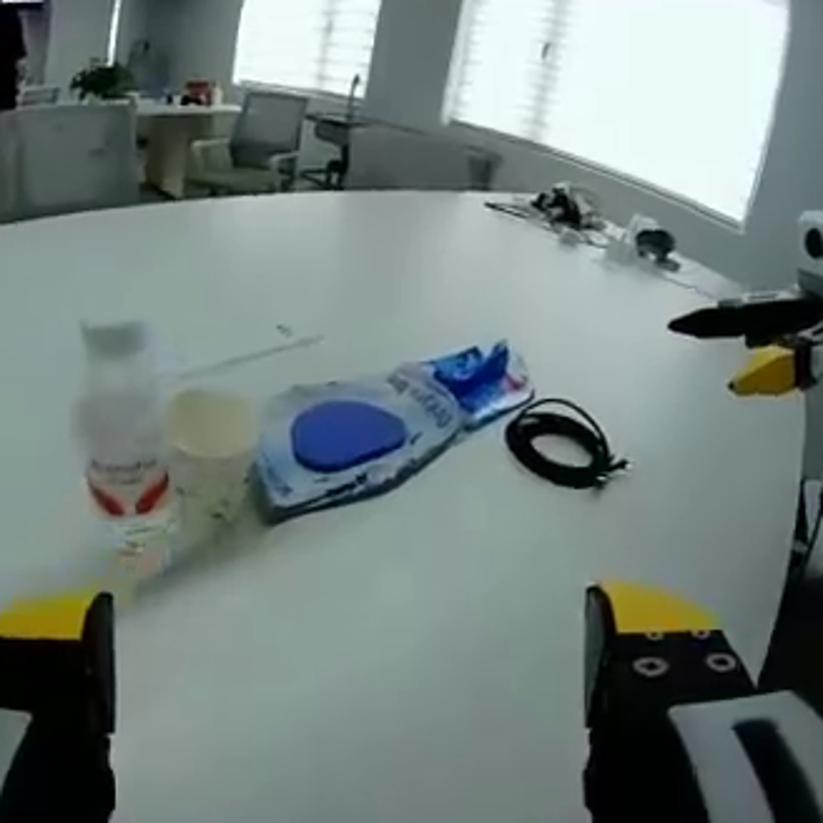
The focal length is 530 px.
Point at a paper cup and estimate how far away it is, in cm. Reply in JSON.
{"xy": [214, 432], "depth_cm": 32.4}
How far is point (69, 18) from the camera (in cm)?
408.7
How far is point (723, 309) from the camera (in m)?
0.314
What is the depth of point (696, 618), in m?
0.079
